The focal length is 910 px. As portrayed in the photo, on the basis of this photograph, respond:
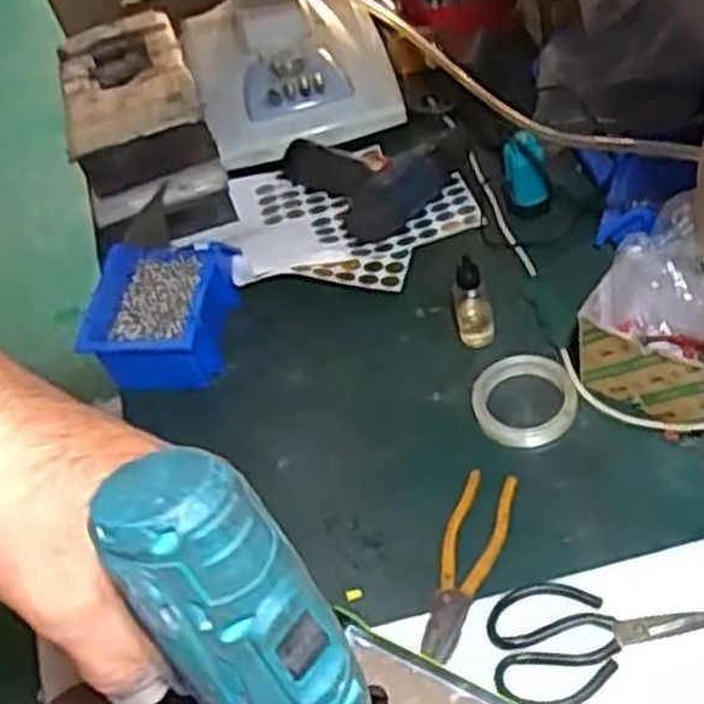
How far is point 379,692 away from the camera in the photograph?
475mm

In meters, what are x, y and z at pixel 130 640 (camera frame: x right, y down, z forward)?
(-0.073, 0.099, 0.320)

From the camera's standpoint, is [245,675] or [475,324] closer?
[245,675]

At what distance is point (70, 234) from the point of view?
2.212 meters

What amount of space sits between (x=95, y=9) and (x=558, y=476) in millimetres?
1126

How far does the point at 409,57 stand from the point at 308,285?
397 mm

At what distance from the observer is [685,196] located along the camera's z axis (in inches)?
31.10

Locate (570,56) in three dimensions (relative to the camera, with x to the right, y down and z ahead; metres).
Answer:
(0.254, -0.334, 1.059)

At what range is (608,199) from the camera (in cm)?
100.1

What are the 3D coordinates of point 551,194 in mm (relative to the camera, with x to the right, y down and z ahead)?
(229, -177, 1041)

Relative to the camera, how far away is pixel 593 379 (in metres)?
0.853

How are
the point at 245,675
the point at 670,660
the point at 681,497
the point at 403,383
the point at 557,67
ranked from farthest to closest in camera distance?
the point at 557,67 > the point at 403,383 > the point at 681,497 > the point at 670,660 > the point at 245,675

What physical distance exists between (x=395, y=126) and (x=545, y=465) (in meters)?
0.527

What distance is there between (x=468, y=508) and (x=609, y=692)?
0.207 m

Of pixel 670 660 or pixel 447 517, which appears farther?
pixel 447 517

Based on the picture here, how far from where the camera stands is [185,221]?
3.619 feet

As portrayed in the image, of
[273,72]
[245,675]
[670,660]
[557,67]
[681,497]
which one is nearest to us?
[245,675]

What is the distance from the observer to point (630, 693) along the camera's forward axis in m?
0.660

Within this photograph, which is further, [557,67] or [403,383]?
[557,67]

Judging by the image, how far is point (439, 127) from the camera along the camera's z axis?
114.6 cm

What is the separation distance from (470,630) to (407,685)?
26.3 centimetres

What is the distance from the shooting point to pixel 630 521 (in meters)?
0.760

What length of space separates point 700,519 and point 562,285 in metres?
0.308
